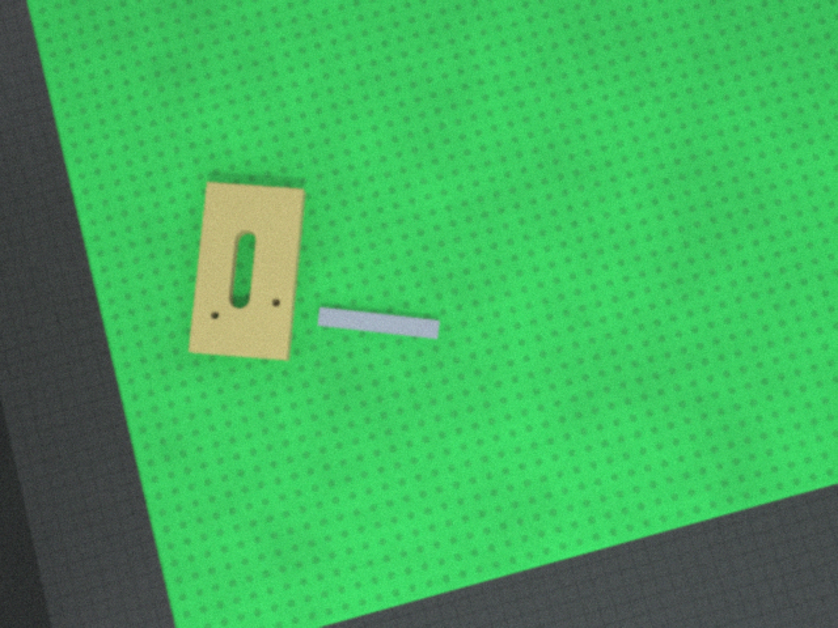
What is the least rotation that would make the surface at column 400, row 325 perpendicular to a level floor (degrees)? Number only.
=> 90
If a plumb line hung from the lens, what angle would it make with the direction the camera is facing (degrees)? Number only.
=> 7
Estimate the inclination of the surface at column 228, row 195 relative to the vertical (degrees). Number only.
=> 90
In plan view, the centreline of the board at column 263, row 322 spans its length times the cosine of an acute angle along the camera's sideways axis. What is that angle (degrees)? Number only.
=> 85
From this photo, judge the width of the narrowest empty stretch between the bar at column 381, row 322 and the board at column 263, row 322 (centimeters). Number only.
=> 2
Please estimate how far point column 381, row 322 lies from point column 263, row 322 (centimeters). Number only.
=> 8
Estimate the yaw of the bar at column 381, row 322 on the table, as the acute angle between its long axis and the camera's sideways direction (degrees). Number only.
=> 7
